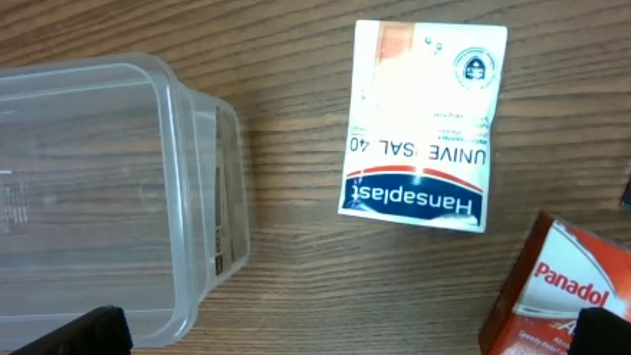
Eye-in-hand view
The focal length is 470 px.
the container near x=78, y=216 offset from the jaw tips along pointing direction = 21.0 centimetres
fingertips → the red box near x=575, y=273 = 18.8 centimetres
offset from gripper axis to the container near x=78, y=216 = Left by 18.9 centimetres, then down by 9.9 centimetres
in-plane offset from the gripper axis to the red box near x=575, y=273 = Right by 11.9 centimetres, then down by 8.0 centimetres
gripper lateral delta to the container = Left by 18.9 centimetres
